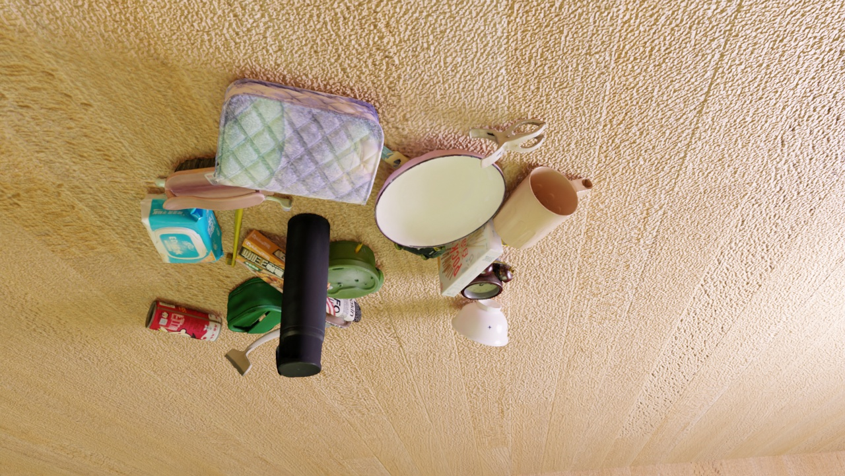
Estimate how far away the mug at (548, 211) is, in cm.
89.7
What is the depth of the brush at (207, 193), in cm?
81.4
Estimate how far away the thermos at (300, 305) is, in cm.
90.6
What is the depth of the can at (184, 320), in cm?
117.7
